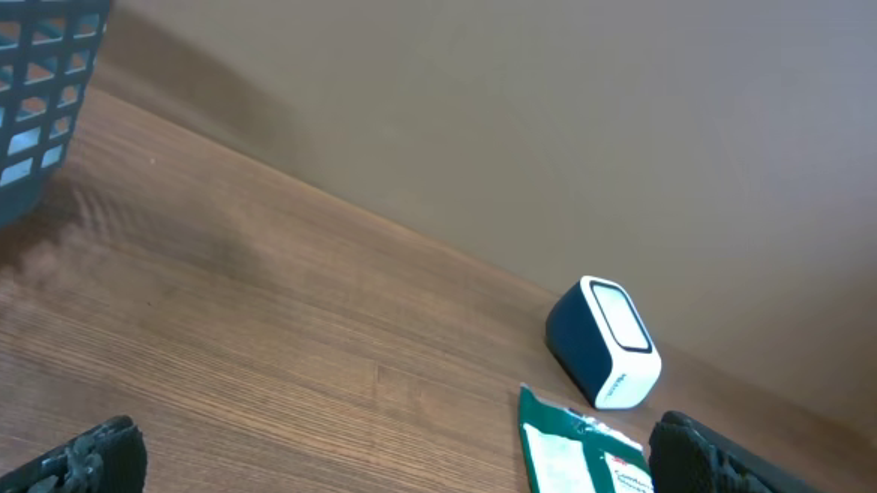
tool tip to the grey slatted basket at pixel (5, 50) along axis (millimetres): 176
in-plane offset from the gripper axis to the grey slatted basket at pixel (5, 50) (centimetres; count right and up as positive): (-18.3, 6.6)
